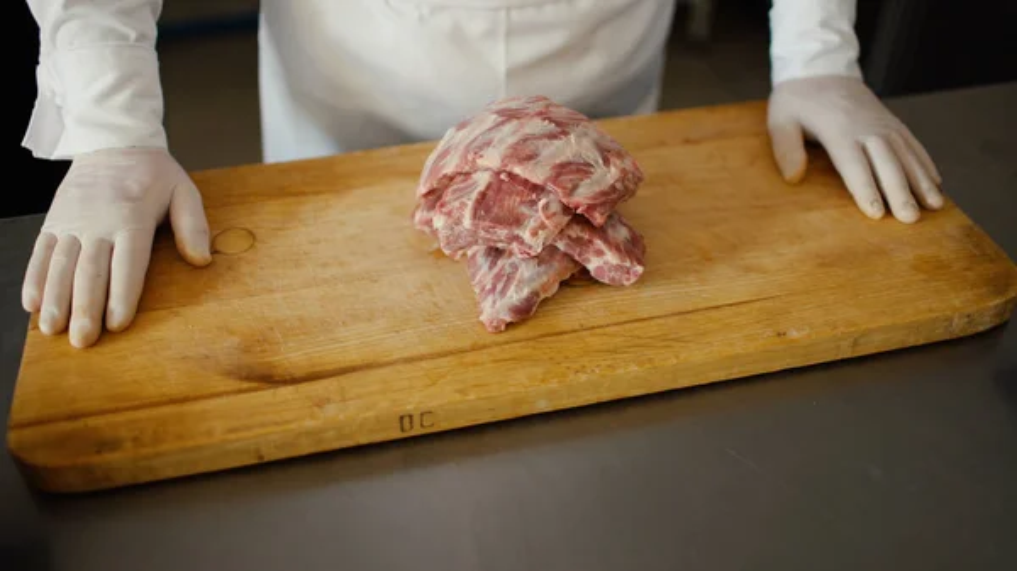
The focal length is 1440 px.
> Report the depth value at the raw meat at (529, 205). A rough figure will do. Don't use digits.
one hundred fifteen centimetres
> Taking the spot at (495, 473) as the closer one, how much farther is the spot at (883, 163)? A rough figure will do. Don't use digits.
twenty-three centimetres
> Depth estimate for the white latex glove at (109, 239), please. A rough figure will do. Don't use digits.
one hundred seventeen centimetres
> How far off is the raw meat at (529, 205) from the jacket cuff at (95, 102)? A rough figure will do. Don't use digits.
thirty-nine centimetres
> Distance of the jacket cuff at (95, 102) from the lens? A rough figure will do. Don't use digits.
one hundred twenty-four centimetres
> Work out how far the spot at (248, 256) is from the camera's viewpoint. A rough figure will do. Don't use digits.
one hundred twenty-one centimetres
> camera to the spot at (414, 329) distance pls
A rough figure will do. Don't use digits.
one hundred thirteen centimetres
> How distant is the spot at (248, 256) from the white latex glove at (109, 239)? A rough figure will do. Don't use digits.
eleven centimetres
